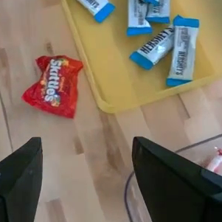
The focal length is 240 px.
The depth of the loose red packet seen at x=54, y=85 is 11.9 inches.
From the viewpoint of this photo, the point at x=158, y=177 is 3.4 inches away.
The photo places the point at x=166, y=78 at a depth of 13.3 inches.
From the loose red packet seen at x=54, y=85 to the point at x=60, y=28 it is 3.8 inches.
From the viewpoint of this photo, the point at x=60, y=28 is 13.4 inches away.
The distance from the camera to the point at x=167, y=127 is 12.7 inches.
The straight-line distance between the point at x=122, y=64 and the point at x=72, y=64 is 2.7 inches.
